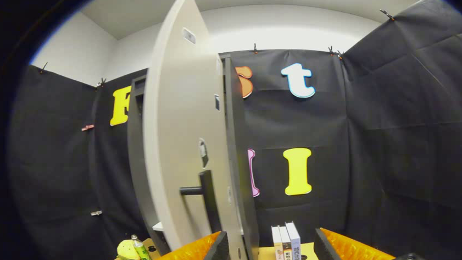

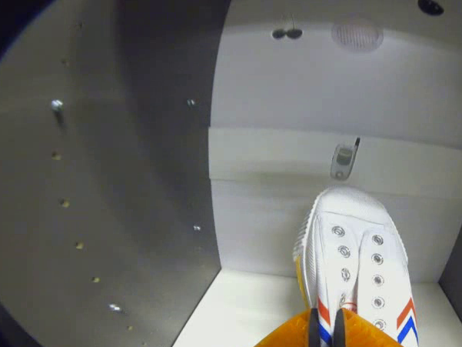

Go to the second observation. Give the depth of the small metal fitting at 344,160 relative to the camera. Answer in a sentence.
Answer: From where the picture was taken, the small metal fitting at 344,160 is about 257 millimetres away.
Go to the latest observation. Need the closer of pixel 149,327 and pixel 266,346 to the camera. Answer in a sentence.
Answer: Comparing pixel 149,327 with pixel 266,346, the nearer to the camera is pixel 266,346.
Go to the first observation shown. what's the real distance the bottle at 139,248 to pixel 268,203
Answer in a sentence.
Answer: Measured in 3D, the distance from the bottle at 139,248 to pixel 268,203 is 751 millimetres.
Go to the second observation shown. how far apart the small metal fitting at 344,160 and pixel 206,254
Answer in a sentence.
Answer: Measured point to point, the small metal fitting at 344,160 and pixel 206,254 are 221 millimetres apart.
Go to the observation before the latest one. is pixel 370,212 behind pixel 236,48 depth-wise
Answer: No.
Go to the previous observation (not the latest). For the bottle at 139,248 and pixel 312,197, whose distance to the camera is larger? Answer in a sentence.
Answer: As for the bottle at 139,248 and pixel 312,197, the farther away is pixel 312,197.
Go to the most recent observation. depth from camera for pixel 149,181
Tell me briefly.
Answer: From the lens, pixel 149,181 is about 221 millimetres away.
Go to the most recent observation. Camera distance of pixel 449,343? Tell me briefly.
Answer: The picture puts pixel 449,343 at a depth of 132 millimetres.
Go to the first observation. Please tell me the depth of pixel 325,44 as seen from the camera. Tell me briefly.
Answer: The range from the camera to pixel 325,44 is 1031 millimetres.
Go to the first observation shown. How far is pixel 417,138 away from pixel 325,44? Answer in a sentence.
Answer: Pixel 325,44 lies at a distance from pixel 417,138 of about 955 millimetres.
